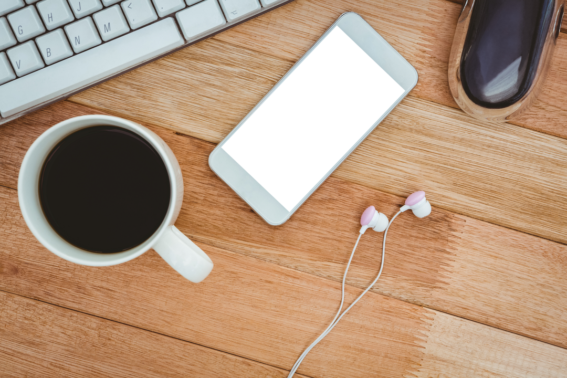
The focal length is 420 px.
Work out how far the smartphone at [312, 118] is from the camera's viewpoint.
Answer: It's roughly 30.5 centimeters from the lens.
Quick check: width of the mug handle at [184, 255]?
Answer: 1.8 centimeters wide.
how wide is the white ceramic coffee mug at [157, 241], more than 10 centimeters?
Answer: no
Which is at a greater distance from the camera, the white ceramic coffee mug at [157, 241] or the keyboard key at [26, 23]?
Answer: The keyboard key is deeper.
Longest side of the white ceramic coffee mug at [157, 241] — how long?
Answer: 11.5 centimeters end to end.
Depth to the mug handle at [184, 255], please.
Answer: I'd estimate 22.5 centimeters.
